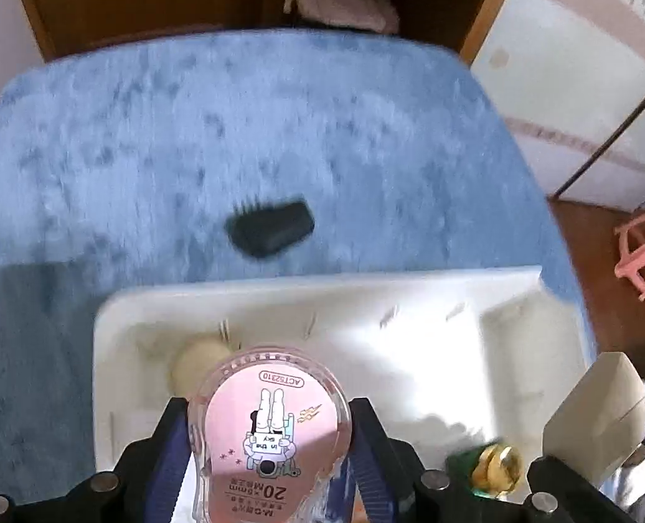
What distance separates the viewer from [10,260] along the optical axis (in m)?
0.25

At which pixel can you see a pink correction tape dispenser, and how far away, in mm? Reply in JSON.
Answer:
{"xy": [270, 454], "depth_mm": 91}

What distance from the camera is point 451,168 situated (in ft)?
1.24

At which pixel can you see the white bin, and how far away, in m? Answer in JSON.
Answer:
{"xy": [502, 298], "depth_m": 0.273}

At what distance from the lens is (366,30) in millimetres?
910

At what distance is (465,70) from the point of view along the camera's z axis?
479mm

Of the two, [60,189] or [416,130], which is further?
[416,130]

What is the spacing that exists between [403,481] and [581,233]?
1.70 meters

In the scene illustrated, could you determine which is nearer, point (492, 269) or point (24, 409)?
point (24, 409)

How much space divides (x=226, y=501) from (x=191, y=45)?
1.577 ft

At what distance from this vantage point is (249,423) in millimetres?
92

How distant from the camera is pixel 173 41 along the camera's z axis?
0.40 meters

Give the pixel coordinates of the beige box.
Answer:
(599, 420)

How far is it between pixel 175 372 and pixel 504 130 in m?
0.46

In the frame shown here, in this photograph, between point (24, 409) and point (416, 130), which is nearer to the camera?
point (24, 409)

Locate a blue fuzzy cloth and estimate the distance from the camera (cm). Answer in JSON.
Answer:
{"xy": [203, 130], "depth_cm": 34.0}

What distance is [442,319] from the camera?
292 millimetres

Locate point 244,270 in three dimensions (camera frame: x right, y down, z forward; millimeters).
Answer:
(-58, 6, 285)

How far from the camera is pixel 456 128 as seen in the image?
409 millimetres

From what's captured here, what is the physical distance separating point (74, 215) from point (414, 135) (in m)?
0.34

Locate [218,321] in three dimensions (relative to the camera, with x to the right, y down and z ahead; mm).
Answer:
(-64, 37, 227)
